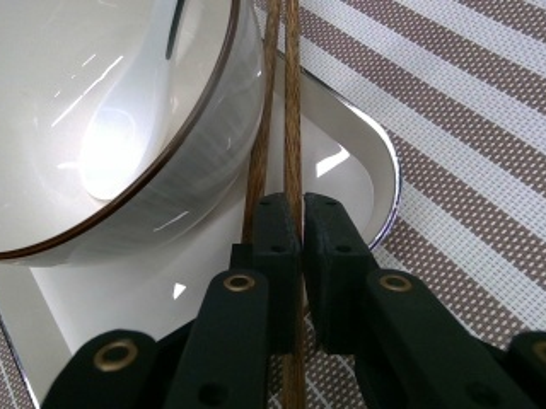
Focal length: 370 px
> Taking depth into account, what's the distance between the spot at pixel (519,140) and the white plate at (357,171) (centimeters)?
5.3
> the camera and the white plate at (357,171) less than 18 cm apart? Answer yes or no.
Yes.
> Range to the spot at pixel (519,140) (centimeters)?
12.6
